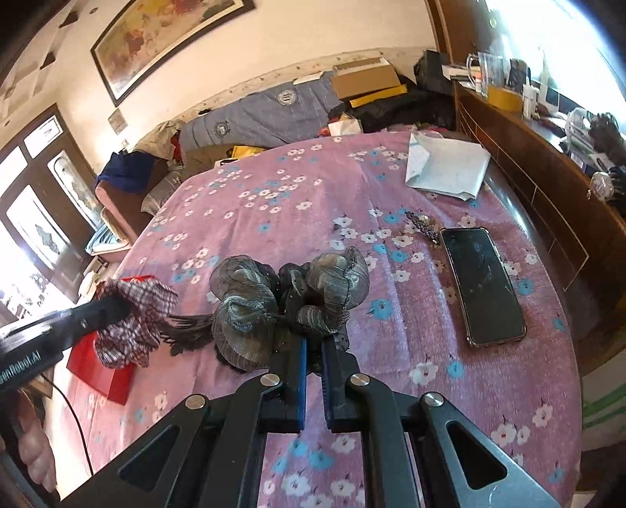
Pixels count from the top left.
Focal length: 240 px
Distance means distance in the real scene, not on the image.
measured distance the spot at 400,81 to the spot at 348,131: 0.41 metres.
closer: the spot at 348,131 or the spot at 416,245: The spot at 416,245.
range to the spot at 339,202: 0.38 metres.
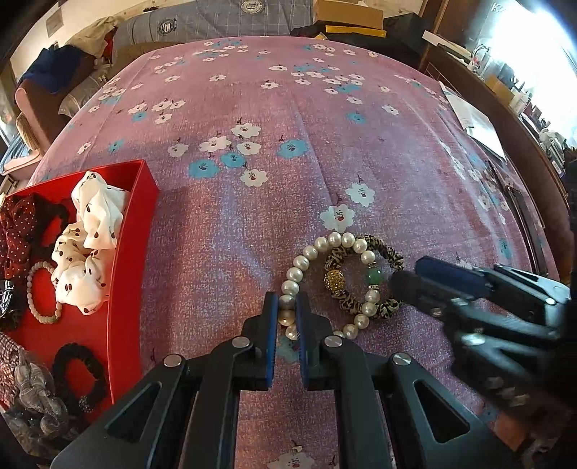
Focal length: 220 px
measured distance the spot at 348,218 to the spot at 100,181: 0.17 metres.
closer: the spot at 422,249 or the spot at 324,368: The spot at 324,368.
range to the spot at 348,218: 0.16 metres.
